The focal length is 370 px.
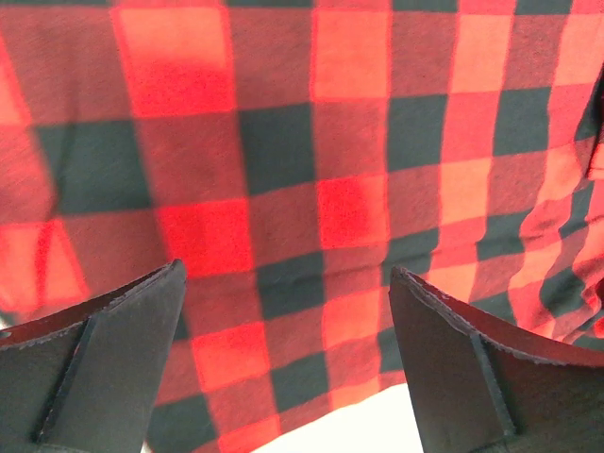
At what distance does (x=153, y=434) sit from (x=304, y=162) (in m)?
0.177

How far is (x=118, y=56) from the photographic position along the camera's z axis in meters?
0.144

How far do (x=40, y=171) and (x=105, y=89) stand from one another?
42 mm

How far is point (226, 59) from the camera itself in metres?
0.157

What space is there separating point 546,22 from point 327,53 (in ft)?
0.461

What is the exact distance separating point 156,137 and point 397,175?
12.9cm

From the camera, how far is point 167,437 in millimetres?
215

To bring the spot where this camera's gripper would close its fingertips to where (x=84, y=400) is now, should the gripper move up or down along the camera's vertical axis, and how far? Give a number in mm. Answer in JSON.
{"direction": "down", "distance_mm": 21}

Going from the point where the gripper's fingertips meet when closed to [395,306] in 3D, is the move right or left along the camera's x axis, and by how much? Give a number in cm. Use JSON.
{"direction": "right", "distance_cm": 4.2}

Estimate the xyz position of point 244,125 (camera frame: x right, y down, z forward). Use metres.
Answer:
(-0.025, -0.048, 0.169)

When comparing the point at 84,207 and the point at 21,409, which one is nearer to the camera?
the point at 21,409

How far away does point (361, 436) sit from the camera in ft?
0.960

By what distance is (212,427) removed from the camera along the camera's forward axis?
0.226 m

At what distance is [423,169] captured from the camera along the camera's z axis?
21.6cm

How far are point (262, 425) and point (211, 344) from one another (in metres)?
0.079

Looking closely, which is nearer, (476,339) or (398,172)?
(476,339)

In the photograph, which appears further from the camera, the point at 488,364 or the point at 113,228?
the point at 113,228

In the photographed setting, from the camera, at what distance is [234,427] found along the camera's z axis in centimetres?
23.3

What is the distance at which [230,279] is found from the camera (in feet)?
0.638

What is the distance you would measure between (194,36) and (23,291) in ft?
0.434

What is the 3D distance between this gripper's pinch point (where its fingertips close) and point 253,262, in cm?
5.0

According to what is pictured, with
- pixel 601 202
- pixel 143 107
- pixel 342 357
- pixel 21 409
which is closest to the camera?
pixel 21 409

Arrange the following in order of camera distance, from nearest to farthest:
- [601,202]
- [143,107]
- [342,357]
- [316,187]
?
[143,107] < [316,187] < [342,357] < [601,202]

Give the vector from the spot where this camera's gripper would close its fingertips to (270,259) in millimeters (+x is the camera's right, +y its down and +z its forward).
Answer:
(-10, -2, 49)

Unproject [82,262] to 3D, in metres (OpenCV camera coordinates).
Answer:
(-0.098, 0.015, 0.165)

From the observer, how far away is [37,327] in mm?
82

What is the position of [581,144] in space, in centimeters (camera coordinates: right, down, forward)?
(19.6, -5.9, 25.5)
